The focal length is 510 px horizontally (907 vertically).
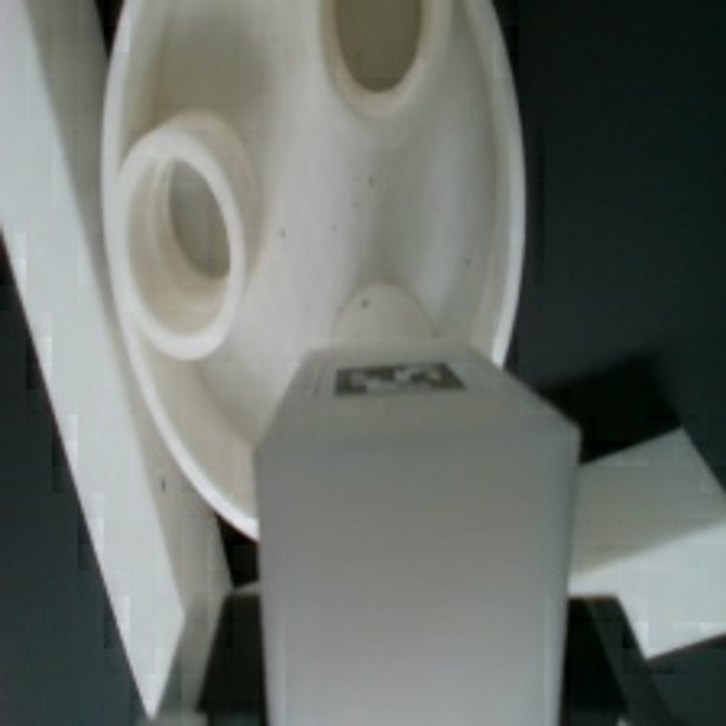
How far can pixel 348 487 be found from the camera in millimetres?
60

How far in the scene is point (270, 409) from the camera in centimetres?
15.9

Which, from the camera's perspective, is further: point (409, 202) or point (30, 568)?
point (30, 568)

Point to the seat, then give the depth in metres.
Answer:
(309,196), 0.144 metres

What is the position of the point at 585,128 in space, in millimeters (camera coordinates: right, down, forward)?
(61, -36, 145)

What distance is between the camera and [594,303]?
15.5cm

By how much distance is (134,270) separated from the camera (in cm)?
13.1

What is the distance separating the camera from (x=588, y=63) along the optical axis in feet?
0.464

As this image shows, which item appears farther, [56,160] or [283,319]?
[283,319]

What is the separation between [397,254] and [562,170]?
1.95 inches

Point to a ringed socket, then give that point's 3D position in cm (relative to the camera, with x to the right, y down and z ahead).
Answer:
(186, 251), at (-5.3, -1.8, 15.1)

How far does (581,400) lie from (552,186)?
4.1 cm

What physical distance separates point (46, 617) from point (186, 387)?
0.091 meters

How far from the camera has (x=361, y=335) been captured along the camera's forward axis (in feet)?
0.475

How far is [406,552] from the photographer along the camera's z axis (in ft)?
0.205

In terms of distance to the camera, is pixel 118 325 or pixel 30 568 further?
pixel 30 568

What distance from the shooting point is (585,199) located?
14.9 centimetres

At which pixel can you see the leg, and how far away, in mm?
(406, 552), 62 mm

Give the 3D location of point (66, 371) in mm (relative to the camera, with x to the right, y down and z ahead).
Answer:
(-80, 2, 136)
